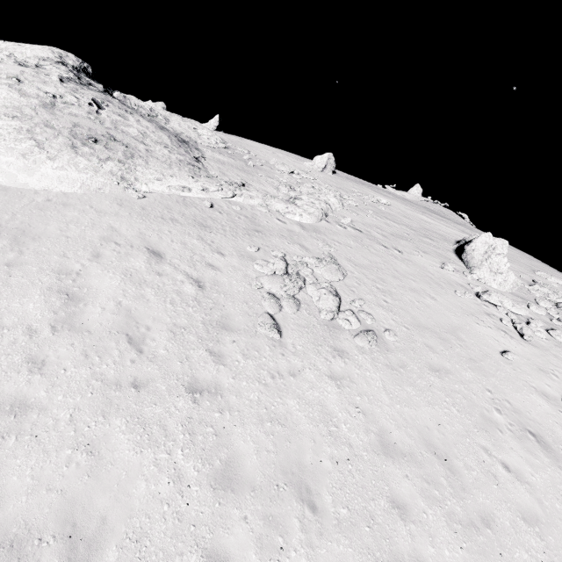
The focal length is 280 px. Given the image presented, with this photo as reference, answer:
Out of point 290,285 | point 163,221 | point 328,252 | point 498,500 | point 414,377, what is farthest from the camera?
point 328,252

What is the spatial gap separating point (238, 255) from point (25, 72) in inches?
659

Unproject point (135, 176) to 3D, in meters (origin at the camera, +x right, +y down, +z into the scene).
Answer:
(-7.63, -5.47, 14.76)

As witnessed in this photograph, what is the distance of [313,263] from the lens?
44.2ft

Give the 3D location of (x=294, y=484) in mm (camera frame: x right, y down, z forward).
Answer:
(306, 4567, 6312)

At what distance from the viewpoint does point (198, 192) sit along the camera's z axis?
54.2ft

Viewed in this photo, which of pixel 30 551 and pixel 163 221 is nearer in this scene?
pixel 30 551

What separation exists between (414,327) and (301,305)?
16.8 feet

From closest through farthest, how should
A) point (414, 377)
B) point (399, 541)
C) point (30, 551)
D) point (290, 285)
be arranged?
1. point (30, 551)
2. point (399, 541)
3. point (414, 377)
4. point (290, 285)

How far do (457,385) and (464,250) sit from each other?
498 inches

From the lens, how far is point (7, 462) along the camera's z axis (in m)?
5.23

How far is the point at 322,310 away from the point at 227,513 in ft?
21.7

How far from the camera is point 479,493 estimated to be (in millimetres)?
7336

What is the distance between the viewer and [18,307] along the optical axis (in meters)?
7.59

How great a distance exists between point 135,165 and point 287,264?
10.2 meters

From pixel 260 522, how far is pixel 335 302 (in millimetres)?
7109

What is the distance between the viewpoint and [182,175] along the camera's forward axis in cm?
1702

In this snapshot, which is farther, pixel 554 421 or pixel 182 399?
pixel 554 421

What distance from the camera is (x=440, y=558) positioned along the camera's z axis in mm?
6082

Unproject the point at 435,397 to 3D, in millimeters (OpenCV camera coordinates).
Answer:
(5162, 3875, 9359)

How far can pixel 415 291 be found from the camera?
14.5 m

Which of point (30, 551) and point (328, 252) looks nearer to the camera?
point (30, 551)

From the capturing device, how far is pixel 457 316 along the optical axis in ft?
44.9
